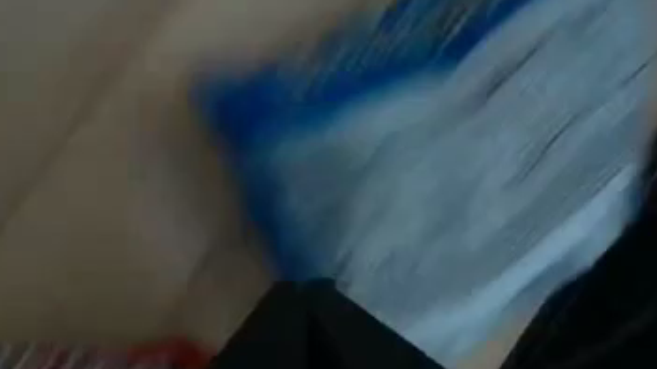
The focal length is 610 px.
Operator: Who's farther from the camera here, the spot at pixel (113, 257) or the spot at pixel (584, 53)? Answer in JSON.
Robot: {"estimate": "spot at pixel (584, 53)"}
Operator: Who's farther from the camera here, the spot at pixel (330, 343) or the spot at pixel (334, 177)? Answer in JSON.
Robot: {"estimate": "spot at pixel (334, 177)"}
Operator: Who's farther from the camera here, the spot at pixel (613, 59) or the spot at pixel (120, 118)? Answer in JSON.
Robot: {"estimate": "spot at pixel (613, 59)"}
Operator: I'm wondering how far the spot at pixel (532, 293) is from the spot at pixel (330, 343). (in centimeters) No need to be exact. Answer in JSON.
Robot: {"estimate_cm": 10}
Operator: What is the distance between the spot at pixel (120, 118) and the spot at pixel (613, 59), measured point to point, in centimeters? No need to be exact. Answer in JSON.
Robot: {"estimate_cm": 12}
